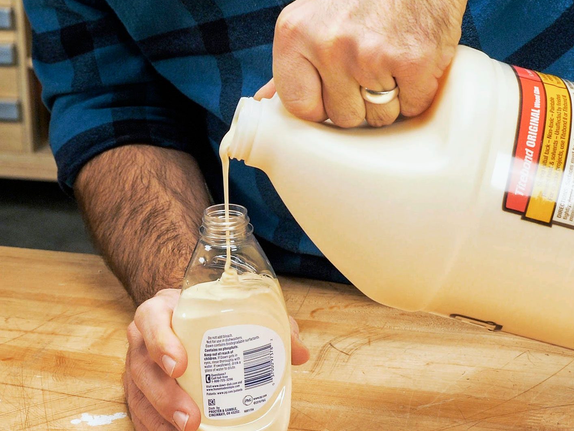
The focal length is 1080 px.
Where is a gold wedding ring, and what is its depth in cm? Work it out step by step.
Position in the image: (378, 95)
Edges: (361, 95), (398, 95)
Size in pixels = 398 - 361 = 37 px
Physical size: about 2.2 cm
Depth = focal length * physical size / size in pixels = 1080 * 2.2 / 37 = 64.2 cm
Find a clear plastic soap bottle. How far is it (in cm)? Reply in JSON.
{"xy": [233, 338], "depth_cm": 67.4}
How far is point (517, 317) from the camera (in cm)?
64.9
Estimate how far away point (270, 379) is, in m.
0.696
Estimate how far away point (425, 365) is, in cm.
81.2
